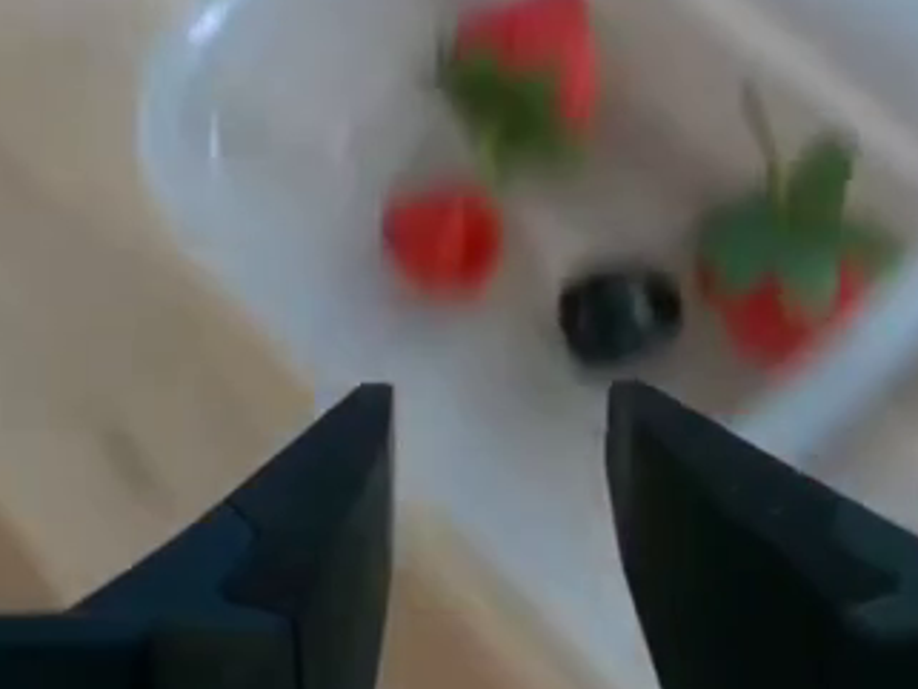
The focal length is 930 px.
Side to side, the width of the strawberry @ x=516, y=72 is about 34 mm.
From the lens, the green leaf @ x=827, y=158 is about 194 mm away.
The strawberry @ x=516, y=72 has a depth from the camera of 212 mm.
